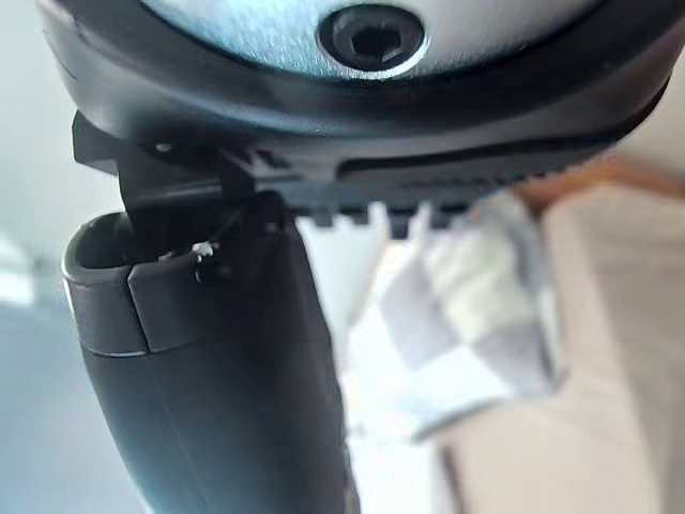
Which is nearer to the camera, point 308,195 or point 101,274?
point 101,274

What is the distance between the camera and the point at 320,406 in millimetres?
73

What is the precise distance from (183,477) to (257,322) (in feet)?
0.12

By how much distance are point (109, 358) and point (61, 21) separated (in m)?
0.05

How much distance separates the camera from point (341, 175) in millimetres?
67

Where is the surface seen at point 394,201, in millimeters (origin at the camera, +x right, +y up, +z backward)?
(11, 15, -79)

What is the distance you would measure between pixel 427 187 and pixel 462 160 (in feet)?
0.04

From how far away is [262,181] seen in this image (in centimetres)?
6.8

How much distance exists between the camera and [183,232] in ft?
0.19

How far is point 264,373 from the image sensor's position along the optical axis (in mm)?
62

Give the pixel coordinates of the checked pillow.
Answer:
[459, 322]

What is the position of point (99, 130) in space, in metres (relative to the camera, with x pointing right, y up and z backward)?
(-0.048, 0.025, -0.061)

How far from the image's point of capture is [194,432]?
6.1cm

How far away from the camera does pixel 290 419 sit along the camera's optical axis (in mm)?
66

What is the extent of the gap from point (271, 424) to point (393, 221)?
0.06 meters

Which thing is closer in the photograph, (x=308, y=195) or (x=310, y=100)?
(x=310, y=100)

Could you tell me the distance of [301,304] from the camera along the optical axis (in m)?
0.07
